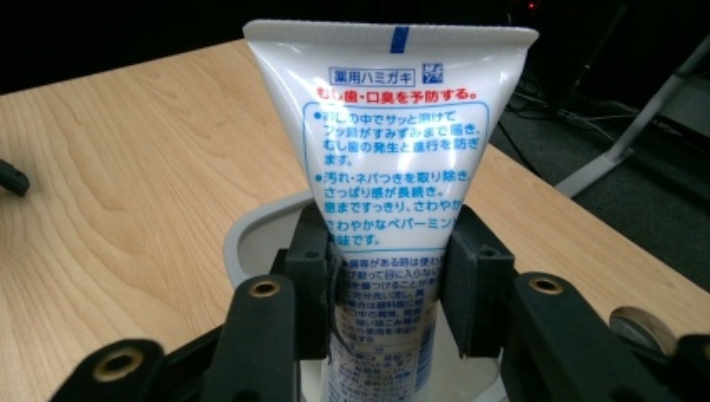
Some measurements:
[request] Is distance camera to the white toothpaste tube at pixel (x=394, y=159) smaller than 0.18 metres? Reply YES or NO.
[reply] YES
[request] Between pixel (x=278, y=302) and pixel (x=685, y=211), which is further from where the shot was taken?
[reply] pixel (x=685, y=211)
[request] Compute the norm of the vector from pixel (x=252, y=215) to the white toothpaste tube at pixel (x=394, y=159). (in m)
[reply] 0.102
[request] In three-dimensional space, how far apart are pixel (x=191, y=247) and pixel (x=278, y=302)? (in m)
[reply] 0.244
